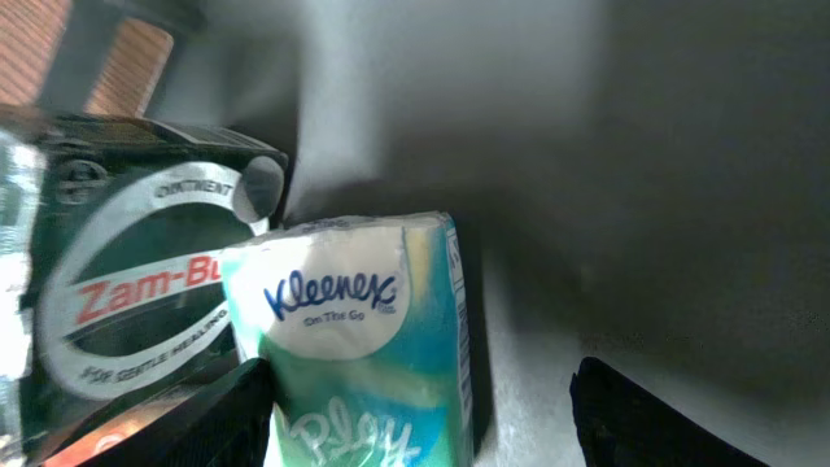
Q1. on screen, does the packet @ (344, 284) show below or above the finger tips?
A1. In the image, the packet @ (344, 284) is above the finger tips.

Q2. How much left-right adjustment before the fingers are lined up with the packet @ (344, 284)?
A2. 1.3cm to the left, approximately.

